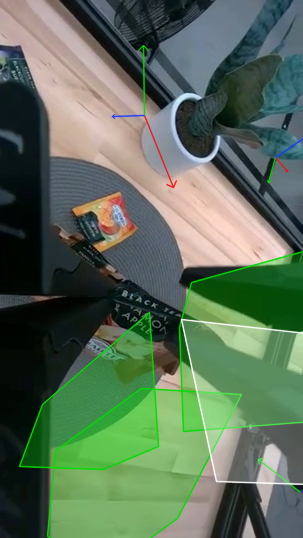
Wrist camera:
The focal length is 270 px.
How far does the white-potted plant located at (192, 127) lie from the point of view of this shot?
36.7 cm.
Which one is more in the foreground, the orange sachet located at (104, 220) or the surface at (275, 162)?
The orange sachet located at (104, 220).
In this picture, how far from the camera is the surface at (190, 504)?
49.0 cm.
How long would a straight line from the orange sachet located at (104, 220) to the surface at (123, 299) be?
27.8 cm.
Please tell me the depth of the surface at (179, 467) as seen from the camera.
47.2 cm.
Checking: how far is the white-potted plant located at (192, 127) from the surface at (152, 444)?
48.4 cm.
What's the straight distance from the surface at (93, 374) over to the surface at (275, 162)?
225.1 cm.
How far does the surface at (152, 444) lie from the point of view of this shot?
43.8 cm.
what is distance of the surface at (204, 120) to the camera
33.8 cm.
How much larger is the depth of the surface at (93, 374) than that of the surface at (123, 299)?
26.5 cm.
